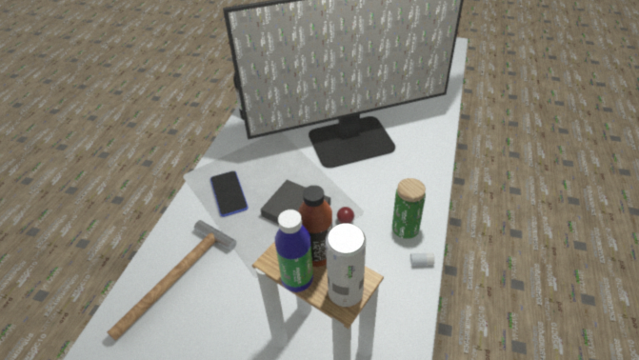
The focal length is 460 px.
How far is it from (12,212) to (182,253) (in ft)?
5.84

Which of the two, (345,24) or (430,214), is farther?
(430,214)

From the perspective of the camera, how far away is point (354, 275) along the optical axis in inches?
24.61

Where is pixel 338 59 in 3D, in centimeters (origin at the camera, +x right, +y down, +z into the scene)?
(4.7, -29.5, 111.1)

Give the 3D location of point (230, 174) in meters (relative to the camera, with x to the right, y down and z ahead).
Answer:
(-0.236, -0.015, 1.237)

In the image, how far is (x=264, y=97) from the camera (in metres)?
1.12

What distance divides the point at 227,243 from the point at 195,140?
1.76m

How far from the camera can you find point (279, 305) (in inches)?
32.10

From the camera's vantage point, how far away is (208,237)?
1073mm

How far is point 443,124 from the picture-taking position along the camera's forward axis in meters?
1.36

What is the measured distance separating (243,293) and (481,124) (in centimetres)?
213.4

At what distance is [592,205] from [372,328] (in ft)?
6.28

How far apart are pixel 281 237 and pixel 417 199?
1.440 feet

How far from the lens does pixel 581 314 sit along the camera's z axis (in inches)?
73.41

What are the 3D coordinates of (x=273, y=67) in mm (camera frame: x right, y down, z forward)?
(-107, -265, 1071)

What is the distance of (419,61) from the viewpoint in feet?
3.91

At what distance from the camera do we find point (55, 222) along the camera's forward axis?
231.5 cm

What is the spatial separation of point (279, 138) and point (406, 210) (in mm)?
495

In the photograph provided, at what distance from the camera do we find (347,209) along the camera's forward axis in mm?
1093
